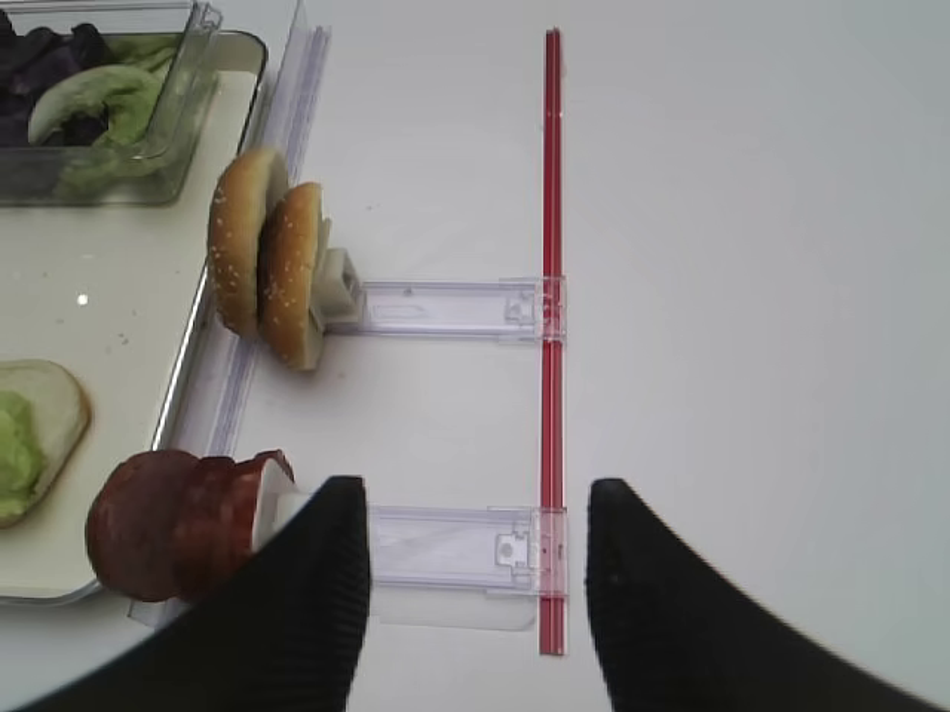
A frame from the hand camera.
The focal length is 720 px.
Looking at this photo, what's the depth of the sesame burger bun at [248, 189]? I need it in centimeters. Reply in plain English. The sesame burger bun at [248, 189] sits about 32.1 centimeters away.
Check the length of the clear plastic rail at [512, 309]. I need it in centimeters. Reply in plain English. About 11.0 centimeters, I think.
